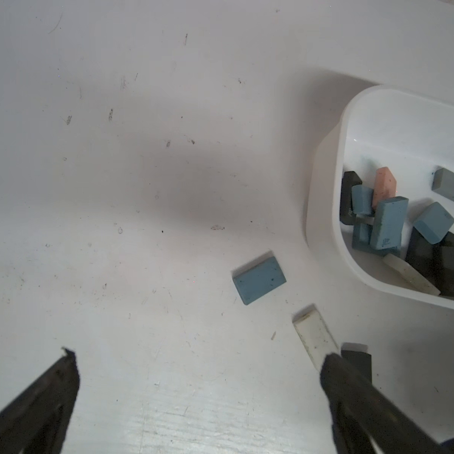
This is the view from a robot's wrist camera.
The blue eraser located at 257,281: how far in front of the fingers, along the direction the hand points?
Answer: 12 cm
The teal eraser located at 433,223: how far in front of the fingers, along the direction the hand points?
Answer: 16 cm
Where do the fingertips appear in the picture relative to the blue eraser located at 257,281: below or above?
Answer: Below
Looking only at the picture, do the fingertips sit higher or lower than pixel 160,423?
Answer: Higher
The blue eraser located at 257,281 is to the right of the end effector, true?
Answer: Yes
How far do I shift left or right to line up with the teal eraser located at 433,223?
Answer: Right by 23 cm
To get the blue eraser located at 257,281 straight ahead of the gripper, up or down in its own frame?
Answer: Down
